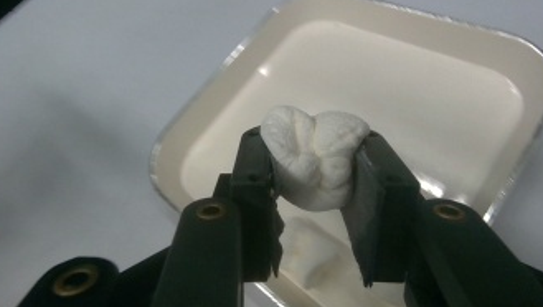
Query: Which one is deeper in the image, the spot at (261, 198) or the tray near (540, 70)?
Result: tray near (540, 70)
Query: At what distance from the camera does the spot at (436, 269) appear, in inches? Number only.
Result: 2.4
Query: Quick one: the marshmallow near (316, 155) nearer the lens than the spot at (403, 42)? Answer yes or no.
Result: yes
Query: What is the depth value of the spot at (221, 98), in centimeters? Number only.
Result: 20.8
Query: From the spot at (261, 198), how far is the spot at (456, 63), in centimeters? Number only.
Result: 14.7
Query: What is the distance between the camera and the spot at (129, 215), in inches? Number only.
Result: 7.9
